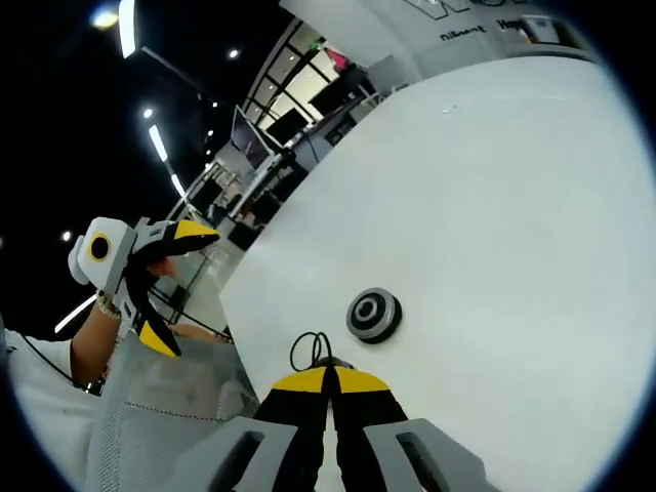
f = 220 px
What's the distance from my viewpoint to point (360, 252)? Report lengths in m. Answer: 0.243m
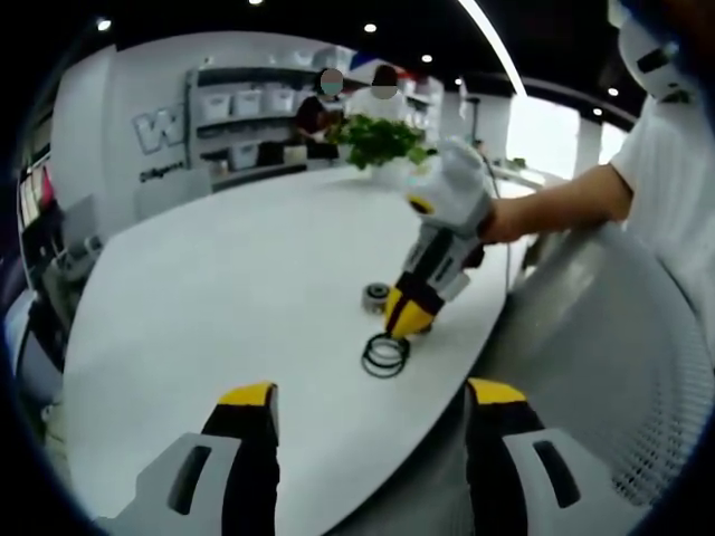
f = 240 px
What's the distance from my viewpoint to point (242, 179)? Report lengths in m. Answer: 2.191m
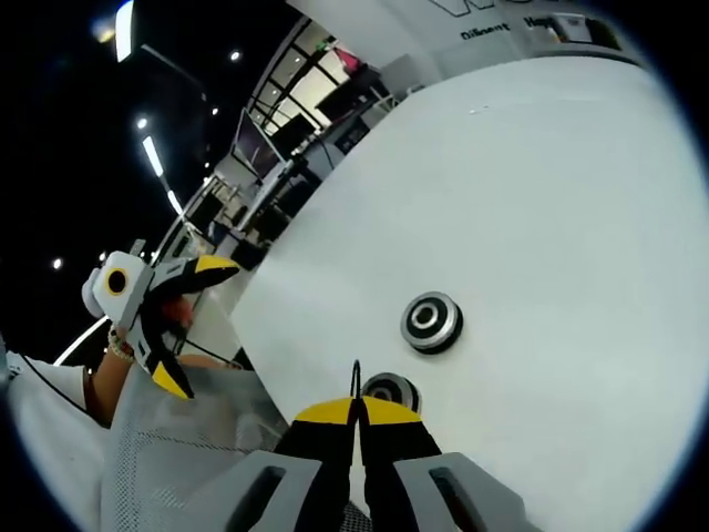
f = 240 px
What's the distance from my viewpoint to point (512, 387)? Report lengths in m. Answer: 0.105m
